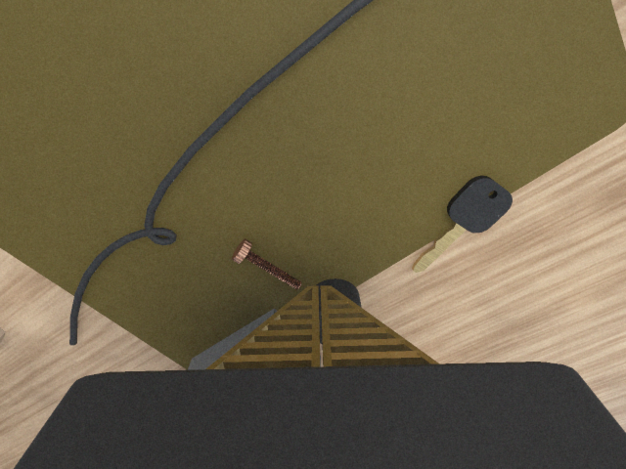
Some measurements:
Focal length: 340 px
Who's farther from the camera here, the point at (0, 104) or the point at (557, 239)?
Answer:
the point at (557, 239)
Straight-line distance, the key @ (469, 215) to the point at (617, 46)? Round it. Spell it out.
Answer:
three inches
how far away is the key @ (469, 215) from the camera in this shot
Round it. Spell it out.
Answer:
six inches
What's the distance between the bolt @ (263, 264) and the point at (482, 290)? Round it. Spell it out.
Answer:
five inches
